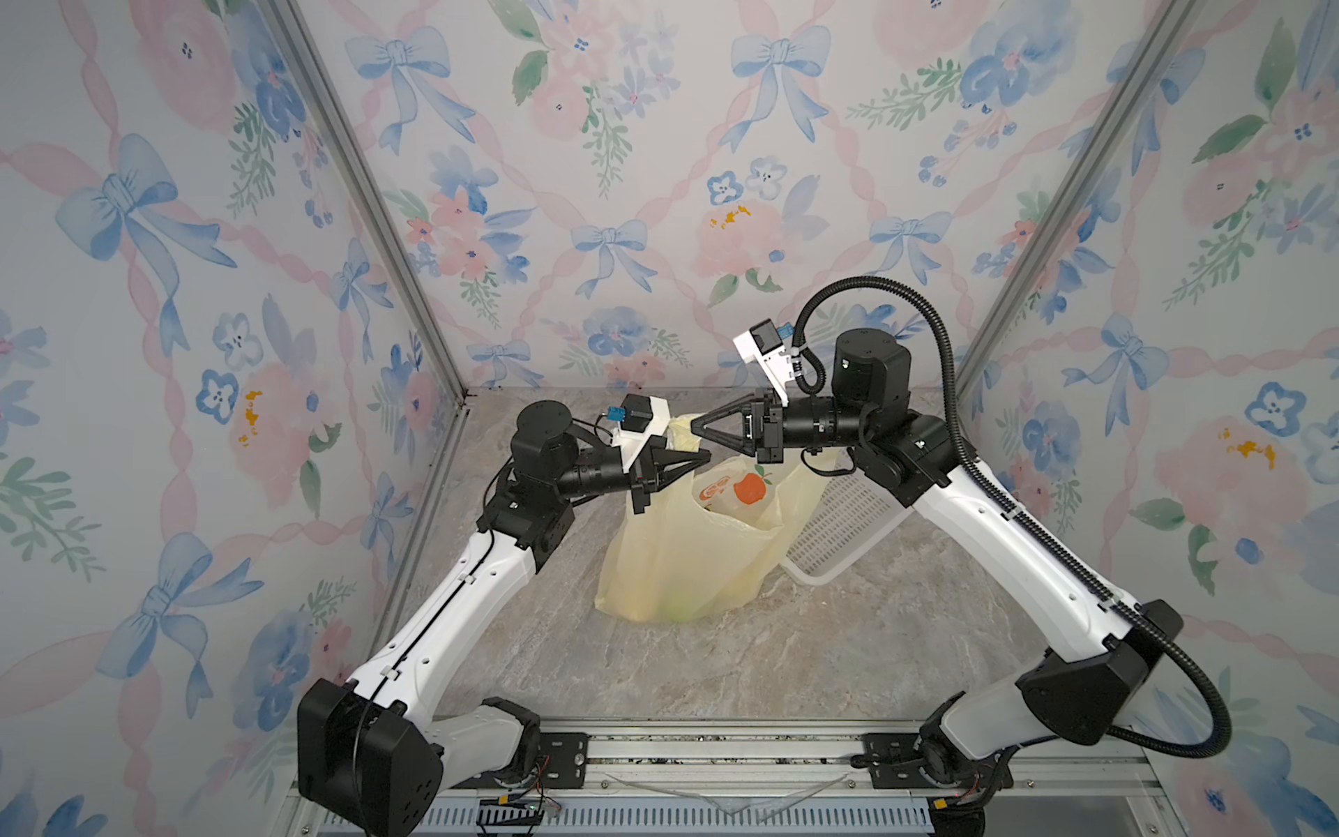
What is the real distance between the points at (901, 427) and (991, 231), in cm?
68.8
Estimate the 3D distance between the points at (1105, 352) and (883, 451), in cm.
61.3
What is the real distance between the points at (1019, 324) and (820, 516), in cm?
57.0
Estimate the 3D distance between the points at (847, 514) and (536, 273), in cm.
78.0
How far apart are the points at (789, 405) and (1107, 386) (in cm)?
63.3
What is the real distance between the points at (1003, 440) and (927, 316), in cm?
82.5
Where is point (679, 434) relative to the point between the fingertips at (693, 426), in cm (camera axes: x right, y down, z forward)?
-1.6, 0.9, -0.2
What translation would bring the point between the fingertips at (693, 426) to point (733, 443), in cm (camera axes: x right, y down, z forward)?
4.4, 1.9, -1.8
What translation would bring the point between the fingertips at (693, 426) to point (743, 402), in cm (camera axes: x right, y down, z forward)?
5.3, -2.5, -3.5
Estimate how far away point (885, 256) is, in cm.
101.6
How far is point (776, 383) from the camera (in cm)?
55.3
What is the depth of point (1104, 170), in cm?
84.3
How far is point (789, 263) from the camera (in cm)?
102.9
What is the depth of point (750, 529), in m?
0.684
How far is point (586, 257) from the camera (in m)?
1.017
